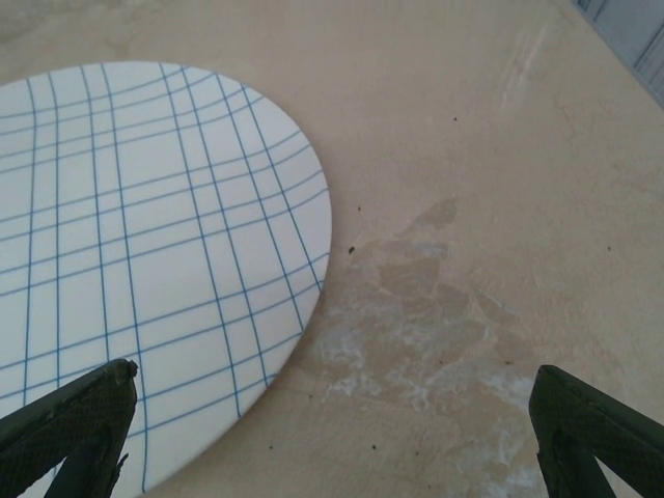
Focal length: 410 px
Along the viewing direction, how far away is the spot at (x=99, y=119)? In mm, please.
Estimated at 243 mm.
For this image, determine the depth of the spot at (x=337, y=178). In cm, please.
Around 22.3 cm.
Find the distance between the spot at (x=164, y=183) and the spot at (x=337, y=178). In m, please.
0.092 m
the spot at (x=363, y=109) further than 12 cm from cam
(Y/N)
Y.
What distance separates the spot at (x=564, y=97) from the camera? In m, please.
Approximately 0.259 m.
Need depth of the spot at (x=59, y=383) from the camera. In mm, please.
Maybe 162 mm.
